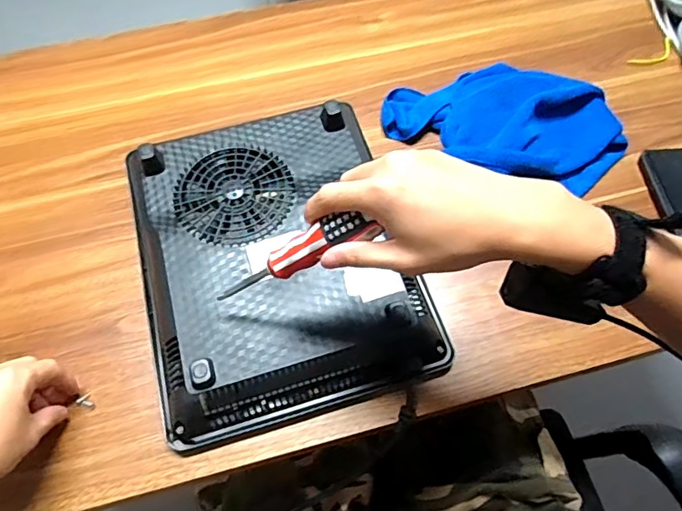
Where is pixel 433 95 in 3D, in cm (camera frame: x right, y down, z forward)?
(11.5, -19.7, 63.5)

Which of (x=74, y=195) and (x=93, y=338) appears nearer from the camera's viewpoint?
(x=93, y=338)

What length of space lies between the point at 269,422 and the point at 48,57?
60.2cm

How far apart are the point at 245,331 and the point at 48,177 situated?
34.5 centimetres

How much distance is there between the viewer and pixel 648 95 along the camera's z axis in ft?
2.21

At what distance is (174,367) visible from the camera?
45.8 cm

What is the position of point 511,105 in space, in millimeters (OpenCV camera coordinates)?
(195, -171, 587)

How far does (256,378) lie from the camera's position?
451 millimetres

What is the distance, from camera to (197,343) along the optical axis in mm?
457

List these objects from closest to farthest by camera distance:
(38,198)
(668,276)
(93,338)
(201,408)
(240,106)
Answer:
(668,276) < (201,408) < (93,338) < (38,198) < (240,106)

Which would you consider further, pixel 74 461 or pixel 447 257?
pixel 74 461

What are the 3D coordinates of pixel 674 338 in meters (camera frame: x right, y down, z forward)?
(0.222, 0.055, 0.343)

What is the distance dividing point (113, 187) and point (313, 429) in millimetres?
361

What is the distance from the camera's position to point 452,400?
1.600ft

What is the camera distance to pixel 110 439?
46.4 centimetres

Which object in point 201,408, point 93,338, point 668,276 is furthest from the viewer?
point 93,338

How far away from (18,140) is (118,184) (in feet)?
0.53

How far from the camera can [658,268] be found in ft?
1.01

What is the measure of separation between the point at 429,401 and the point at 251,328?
0.18 meters

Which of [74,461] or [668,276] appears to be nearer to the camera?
[668,276]

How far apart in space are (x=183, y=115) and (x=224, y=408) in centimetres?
40.1

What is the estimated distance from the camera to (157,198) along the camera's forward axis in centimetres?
53.8

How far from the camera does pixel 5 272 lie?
1.773 feet
